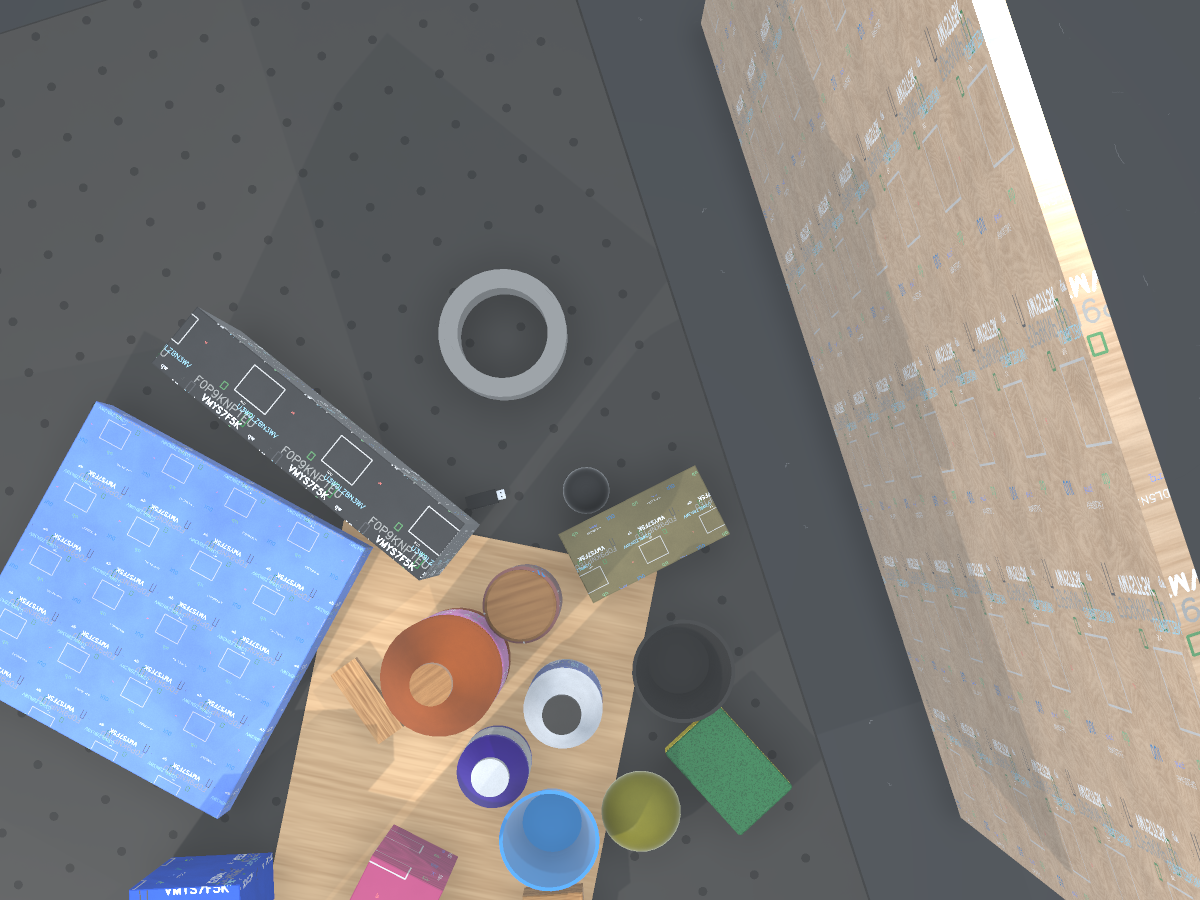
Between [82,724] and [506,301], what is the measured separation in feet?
1.650

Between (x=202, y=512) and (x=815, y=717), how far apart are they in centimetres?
114.0

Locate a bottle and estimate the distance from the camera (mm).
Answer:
(563, 704), 1607 mm

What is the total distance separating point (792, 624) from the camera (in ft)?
8.773

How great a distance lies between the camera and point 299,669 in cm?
174.5

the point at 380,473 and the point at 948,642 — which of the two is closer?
the point at 380,473

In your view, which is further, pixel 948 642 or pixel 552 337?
pixel 948 642

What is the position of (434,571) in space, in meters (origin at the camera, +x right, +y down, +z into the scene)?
(-0.134, 0.098, 1.702)

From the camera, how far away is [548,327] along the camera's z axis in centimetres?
176.8

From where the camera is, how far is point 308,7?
1827 mm

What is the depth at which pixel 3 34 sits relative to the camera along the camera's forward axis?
5.990 ft

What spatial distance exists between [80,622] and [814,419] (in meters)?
1.190

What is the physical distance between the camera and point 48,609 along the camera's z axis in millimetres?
1743

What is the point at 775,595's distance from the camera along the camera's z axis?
2.676 metres

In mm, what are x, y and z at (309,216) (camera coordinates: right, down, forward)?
(-251, -202, 1820)

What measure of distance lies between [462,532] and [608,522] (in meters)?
0.139

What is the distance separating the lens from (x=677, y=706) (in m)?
1.744

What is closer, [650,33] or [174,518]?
[174,518]
